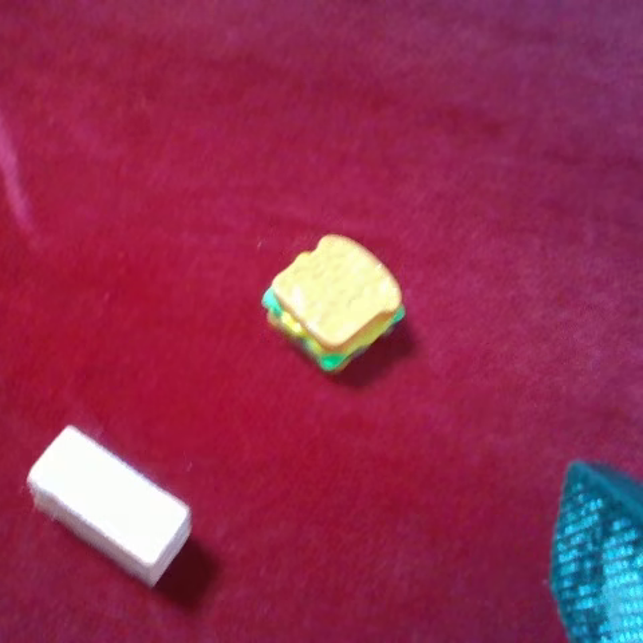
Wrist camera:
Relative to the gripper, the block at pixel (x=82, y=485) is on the left.
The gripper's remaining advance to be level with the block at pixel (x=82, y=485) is 18.3 cm.
